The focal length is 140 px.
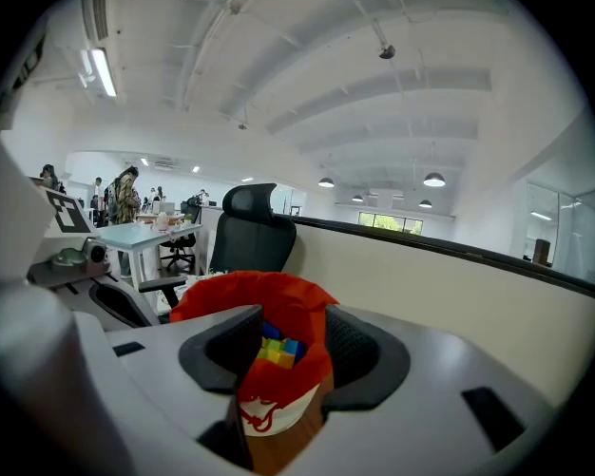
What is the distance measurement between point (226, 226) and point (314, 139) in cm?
430.6

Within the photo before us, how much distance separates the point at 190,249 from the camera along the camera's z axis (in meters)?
2.334

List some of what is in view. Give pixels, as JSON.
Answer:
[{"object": "blocks", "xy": [278, 351]}]

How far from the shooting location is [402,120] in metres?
2.235

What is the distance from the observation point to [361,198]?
5468 millimetres

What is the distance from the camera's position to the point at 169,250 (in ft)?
6.287

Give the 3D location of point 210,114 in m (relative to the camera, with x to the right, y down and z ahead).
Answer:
(-2.224, -3.192, 2.617)

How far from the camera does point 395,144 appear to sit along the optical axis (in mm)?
3064

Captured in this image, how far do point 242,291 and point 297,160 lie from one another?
5.312 metres

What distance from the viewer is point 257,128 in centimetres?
343.8

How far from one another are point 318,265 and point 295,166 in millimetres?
4984

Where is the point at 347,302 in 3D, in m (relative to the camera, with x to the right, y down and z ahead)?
(0.166, 0.215, 0.443)

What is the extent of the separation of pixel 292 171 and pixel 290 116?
1956mm

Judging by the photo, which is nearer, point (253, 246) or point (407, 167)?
point (253, 246)

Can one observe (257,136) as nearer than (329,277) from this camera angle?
No

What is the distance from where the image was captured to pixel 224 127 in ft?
9.911

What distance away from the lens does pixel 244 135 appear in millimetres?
3423

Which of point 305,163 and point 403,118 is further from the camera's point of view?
point 305,163
